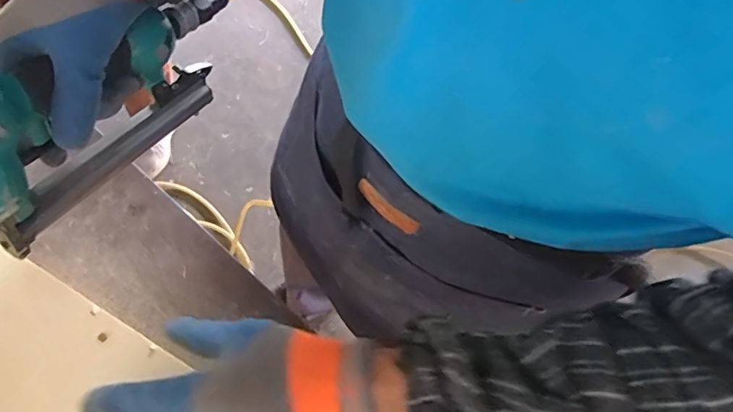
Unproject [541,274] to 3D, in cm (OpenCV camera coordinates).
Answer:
(12.9, 5.0, 42.1)

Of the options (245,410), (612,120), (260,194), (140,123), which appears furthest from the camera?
(260,194)

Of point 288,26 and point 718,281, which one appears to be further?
point 288,26

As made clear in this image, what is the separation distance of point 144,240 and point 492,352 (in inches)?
15.09

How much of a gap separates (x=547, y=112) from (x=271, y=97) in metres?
1.434

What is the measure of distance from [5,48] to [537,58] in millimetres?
303

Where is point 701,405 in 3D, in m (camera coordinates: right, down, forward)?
(0.159, 0.095, 0.284)

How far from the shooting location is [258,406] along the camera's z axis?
292 millimetres

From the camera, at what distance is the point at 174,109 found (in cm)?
42.7

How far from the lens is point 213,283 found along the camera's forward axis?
0.535 meters

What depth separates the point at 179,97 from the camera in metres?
0.429

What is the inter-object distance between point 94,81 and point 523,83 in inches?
9.91

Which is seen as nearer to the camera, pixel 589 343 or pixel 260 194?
pixel 589 343

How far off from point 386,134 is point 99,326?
25.5cm

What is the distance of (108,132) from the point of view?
382 mm

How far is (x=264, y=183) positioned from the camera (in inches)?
57.50

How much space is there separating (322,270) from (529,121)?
404 mm

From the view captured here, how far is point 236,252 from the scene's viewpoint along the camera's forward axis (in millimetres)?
1310

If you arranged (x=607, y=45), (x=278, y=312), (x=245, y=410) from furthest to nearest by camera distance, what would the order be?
(x=278, y=312), (x=245, y=410), (x=607, y=45)

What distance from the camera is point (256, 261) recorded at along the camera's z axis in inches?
52.45

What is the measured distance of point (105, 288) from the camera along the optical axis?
50.1 centimetres

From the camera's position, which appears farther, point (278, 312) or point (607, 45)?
point (278, 312)

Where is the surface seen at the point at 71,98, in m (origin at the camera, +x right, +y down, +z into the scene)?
(-0.187, -0.068, 0.299)
